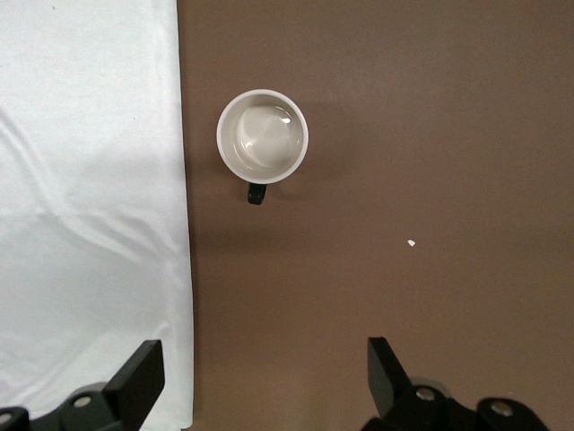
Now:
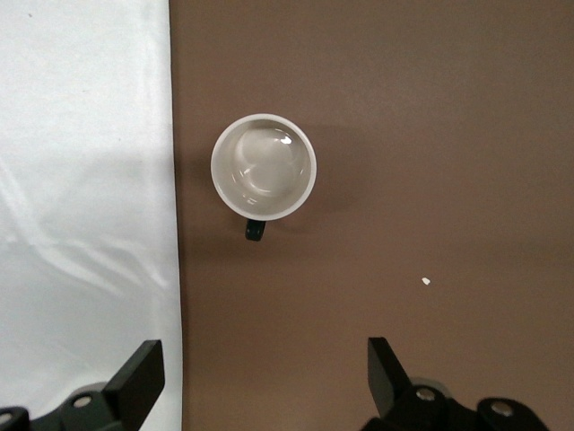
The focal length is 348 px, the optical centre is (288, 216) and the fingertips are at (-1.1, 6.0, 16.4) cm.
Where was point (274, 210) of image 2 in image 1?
[273, 175]
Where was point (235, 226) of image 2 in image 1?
[239, 196]
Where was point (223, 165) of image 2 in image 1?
[227, 138]
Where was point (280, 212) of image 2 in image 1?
[278, 176]
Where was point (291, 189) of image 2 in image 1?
[287, 160]
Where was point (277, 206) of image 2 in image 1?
[275, 172]
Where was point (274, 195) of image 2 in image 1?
[273, 165]
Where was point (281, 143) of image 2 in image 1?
[278, 119]
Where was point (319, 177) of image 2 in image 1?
[311, 146]
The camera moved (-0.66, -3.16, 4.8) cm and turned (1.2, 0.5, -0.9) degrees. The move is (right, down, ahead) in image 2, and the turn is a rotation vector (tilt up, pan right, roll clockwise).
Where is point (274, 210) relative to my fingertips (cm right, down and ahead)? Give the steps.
In image 1: (273, 175)
Lens distortion: small
Without the rotation = (273, 175) rotated by (-1.2, -0.5, 0.9) degrees = (271, 182)
Shift in y = 182 - 210 = -28 px
Pixels from centre = 182 - 216 = -34 px
Depth = (focal length · move down - pixels from centre · move ahead) / shift = (348 · (-3.16) - (-34) · 4.8) / (-28) = (-1099.68 - (-163.2)) / (-28) = -936.48 / (-28) = 33.4 cm
Right of the camera = (x - centre x) · depth / focal length = (274 - 288) · 33.4 / 348 = -1.3 cm
Down from the camera = (y - centre y) · depth / focal length = (210 - 216) · 33.4 / 348 = -0.6 cm
From the fingertips = (right, down, depth) - fingertips = (-1.3, -0.6, 33.4) - (-1.1, 6.0, 16.4) = (-0.2, -6.6, 17.0) cm
Would the fingertips close on that exact spot? no
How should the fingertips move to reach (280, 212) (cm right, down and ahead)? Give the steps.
In image 1: (278, 176)
Lens distortion: small
Without the rotation = (278, 176) rotated by (-1.2, -0.5, 0.9) degrees = (276, 183)
Shift in y = 183 - 212 = -29 px
Pixels from centre = 183 - 216 = -33 px
Depth = (focal length · move down - pixels from centre · move ahead) / shift = (348 · (-3.16) - (-33) · 4.8) / (-29) = (-1099.68 - (-158.4)) / (-29) = -941.28 / (-29) = 32.5 cm
Right of the camera = (x - centre x) · depth / focal length = (280 - 288) · 32.5 / 348 = -0.7 cm
Down from the camera = (y - centre y) · depth / focal length = (212 - 216) · 32.5 / 348 = -0.4 cm
From the fingertips = (right, down, depth) - fingertips = (-0.7, -0.4, 32.5) - (-1.1, 6.0, 16.4) = (0.4, -6.4, 16.1) cm
Would the fingertips close on that exact spot? no
